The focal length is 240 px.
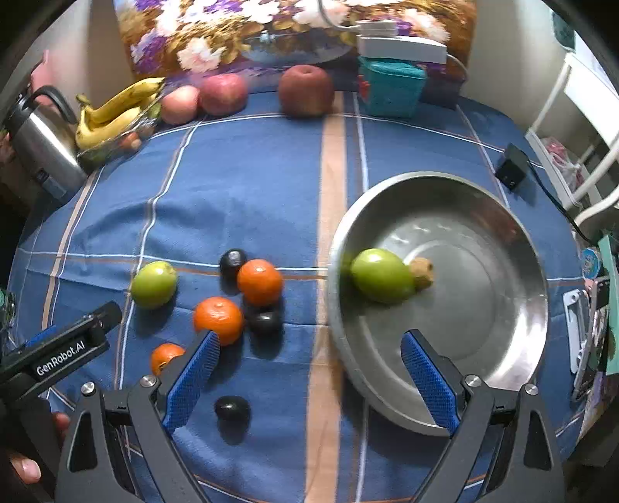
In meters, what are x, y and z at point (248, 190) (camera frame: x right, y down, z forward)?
(-0.062, -0.077, 0.230)

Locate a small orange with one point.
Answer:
[165,357]

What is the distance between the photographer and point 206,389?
0.554 ft

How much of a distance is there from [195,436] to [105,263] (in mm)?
226

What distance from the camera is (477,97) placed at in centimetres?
30.8

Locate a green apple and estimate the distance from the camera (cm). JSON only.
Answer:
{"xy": [154, 284], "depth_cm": 17.2}

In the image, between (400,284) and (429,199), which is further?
(429,199)

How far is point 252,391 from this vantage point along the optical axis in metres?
0.168

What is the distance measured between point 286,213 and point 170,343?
165 millimetres

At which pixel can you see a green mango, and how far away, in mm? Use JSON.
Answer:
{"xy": [381, 275], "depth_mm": 166}

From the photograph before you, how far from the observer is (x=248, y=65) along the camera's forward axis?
272 millimetres

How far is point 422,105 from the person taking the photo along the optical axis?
0.970 ft

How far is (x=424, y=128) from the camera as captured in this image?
26.9 cm

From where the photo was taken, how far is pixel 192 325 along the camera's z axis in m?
0.189

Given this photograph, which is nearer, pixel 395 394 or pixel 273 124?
pixel 395 394

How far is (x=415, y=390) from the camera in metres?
0.160

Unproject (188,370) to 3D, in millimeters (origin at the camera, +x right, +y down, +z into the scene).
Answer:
(-46, 40, 77)

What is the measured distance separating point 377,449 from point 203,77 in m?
0.544

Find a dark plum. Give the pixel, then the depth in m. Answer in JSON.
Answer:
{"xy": [232, 413], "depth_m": 0.145}

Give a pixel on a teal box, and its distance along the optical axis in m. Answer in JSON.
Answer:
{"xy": [391, 91], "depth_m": 0.235}

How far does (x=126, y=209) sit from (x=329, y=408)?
32.1cm

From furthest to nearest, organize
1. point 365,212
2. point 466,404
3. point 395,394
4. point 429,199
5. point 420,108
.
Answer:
point 420,108 → point 429,199 → point 365,212 → point 395,394 → point 466,404

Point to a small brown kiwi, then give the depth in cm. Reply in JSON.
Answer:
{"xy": [422, 267], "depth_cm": 17.6}
